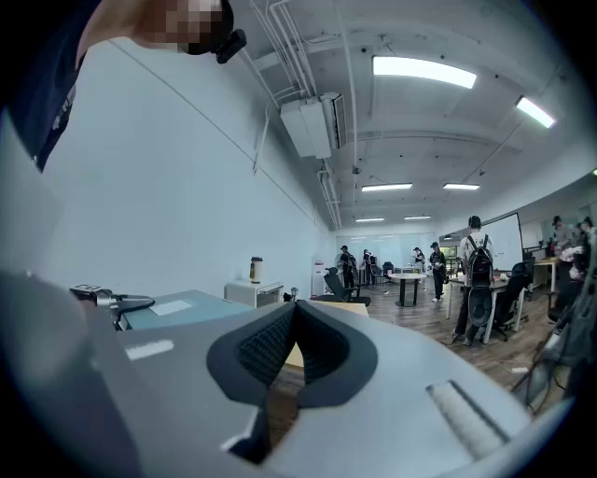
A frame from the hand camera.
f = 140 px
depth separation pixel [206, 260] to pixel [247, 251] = 0.41 m
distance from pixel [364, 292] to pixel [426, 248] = 3.41 m
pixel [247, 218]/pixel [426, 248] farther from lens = pixel [426, 248]
